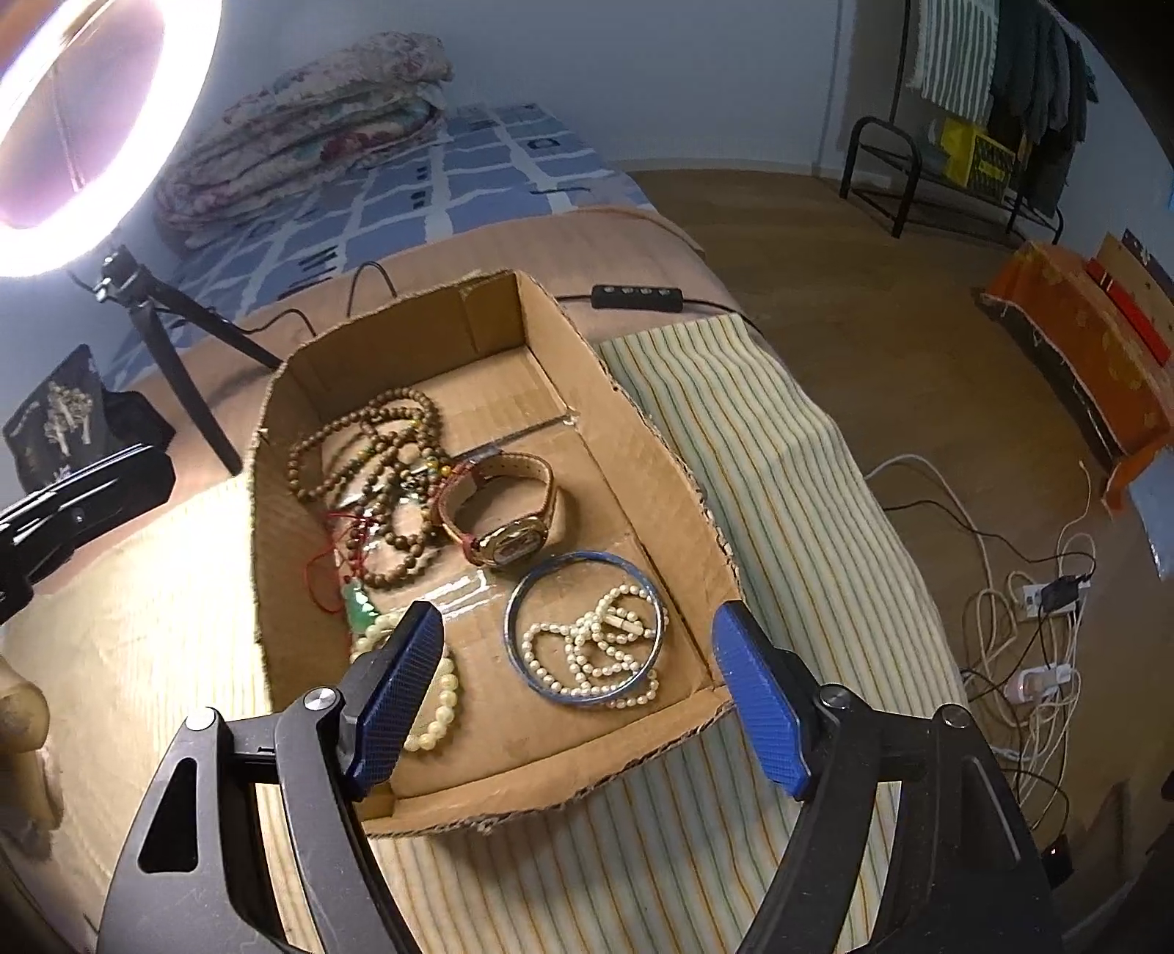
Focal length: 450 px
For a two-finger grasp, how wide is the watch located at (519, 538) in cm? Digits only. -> 5.8
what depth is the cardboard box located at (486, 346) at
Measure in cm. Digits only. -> 28.9
